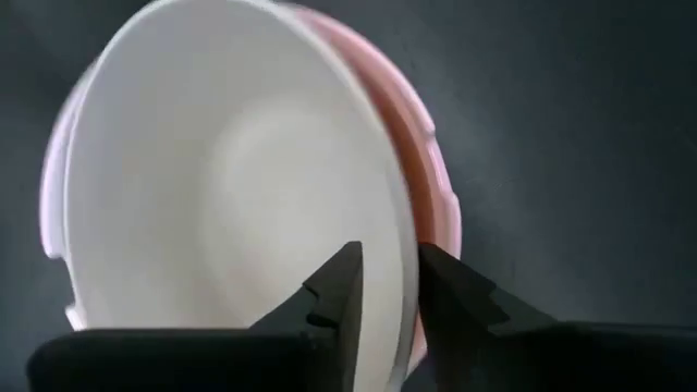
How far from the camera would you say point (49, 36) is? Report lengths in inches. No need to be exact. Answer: I'd say 12 in.
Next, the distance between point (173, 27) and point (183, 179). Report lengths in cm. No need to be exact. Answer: Close to 7 cm.
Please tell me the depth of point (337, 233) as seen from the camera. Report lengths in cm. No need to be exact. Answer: Somewhere near 17 cm.
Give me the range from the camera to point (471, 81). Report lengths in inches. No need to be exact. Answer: 9 in or so.
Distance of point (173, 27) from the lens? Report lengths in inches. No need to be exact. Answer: 6 in.
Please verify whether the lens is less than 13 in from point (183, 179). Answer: yes
